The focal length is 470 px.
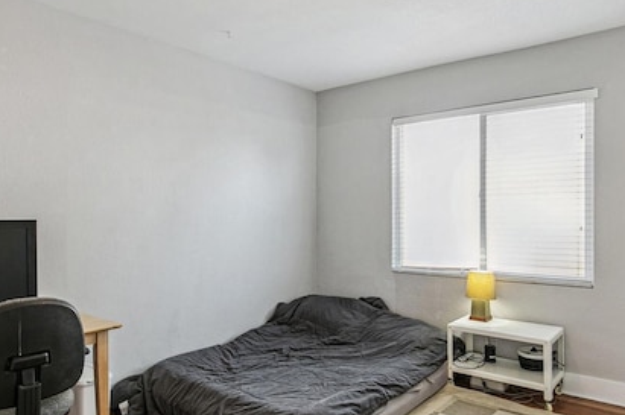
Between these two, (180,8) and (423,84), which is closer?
(180,8)

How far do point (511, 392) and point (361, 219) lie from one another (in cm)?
193

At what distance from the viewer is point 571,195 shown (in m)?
3.38

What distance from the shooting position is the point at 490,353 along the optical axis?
11.5ft

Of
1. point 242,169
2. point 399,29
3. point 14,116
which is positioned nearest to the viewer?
point 14,116

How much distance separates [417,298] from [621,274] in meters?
1.52

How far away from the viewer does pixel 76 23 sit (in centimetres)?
296

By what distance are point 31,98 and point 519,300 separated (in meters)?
3.55

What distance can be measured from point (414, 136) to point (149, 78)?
2248 mm

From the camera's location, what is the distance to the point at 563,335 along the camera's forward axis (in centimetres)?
335

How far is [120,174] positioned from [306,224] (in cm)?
200

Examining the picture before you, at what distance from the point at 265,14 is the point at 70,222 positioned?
1762 millimetres

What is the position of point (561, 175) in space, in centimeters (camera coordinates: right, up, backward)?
(180, 23, -342)

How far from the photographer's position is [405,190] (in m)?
4.29

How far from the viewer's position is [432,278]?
13.1ft

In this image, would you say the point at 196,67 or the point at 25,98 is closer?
the point at 25,98

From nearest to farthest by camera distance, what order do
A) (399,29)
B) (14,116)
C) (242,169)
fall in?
(14,116)
(399,29)
(242,169)

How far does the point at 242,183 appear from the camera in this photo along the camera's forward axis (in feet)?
13.3

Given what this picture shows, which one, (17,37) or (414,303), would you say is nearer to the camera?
(17,37)

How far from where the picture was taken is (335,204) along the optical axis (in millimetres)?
4698

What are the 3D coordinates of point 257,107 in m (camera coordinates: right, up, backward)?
(-0.48, 0.88, -4.20)

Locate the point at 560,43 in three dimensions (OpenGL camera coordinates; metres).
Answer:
(1.78, 1.18, -3.43)

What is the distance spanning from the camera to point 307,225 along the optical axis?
4727 millimetres
